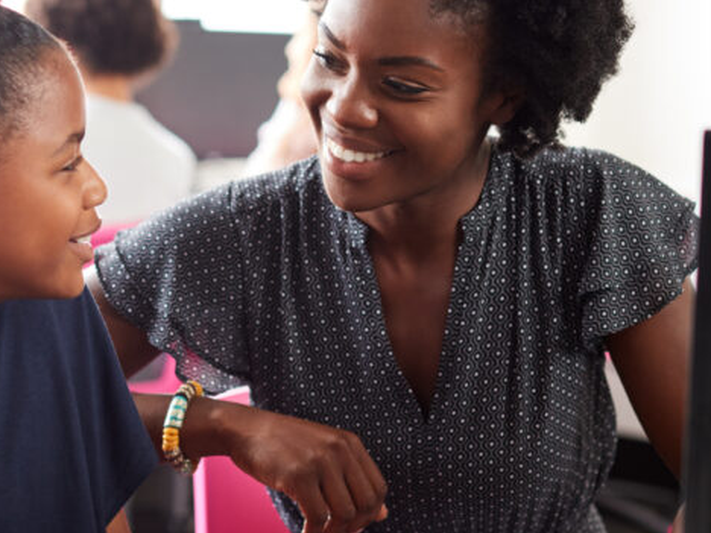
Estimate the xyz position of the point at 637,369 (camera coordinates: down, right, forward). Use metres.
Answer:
(0.10, 0.27, 1.47)

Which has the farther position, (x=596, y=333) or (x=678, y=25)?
(x=678, y=25)

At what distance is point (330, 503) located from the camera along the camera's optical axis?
1.27 m

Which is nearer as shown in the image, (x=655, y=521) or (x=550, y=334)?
(x=550, y=334)

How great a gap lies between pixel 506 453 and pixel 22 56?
1.94 ft

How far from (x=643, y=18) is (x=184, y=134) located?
5.01 ft

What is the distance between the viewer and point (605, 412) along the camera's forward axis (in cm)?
156

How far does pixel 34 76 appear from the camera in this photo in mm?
1204

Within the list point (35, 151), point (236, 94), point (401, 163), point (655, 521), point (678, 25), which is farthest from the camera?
point (678, 25)

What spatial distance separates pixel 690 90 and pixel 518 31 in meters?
3.00

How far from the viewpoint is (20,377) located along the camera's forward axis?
1259 millimetres

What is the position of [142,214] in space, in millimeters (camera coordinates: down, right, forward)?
(-103, -425, 2993)

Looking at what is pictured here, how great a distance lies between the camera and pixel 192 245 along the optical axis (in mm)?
1505

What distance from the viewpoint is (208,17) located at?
415cm

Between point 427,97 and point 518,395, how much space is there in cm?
30

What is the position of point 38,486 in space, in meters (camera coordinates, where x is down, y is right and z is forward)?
(0.18, -0.26, 1.24)

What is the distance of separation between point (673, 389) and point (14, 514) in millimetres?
629

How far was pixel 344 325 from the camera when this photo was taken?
1496 millimetres

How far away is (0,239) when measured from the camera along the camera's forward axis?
118 centimetres

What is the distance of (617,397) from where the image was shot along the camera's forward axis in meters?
2.07

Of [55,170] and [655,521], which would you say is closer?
[55,170]

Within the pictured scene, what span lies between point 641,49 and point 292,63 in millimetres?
1397

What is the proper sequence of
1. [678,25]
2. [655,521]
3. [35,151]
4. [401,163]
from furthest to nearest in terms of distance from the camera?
[678,25], [655,521], [401,163], [35,151]
